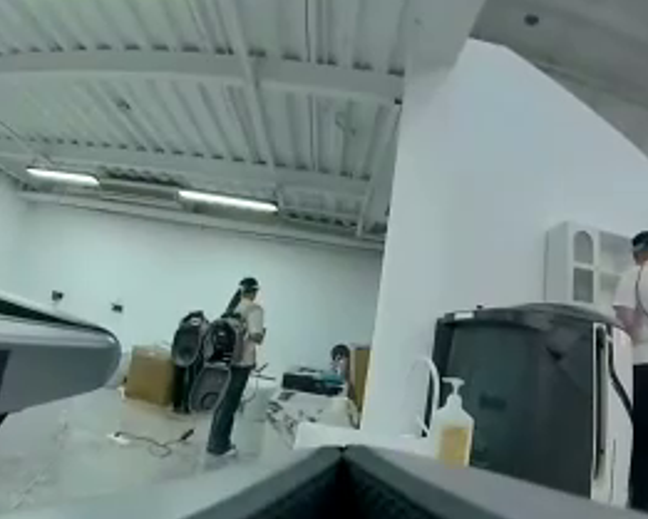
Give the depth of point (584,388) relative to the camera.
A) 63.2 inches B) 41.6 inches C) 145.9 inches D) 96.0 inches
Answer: B) 41.6 inches
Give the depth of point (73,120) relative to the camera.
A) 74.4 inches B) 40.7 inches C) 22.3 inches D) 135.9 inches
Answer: D) 135.9 inches
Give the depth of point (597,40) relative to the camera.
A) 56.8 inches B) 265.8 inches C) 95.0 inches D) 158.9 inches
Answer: D) 158.9 inches
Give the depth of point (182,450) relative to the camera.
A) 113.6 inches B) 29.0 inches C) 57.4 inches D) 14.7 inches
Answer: A) 113.6 inches
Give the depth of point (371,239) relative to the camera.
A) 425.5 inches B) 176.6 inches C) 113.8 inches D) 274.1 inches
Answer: B) 176.6 inches
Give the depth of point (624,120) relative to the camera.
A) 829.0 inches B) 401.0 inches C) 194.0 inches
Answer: C) 194.0 inches
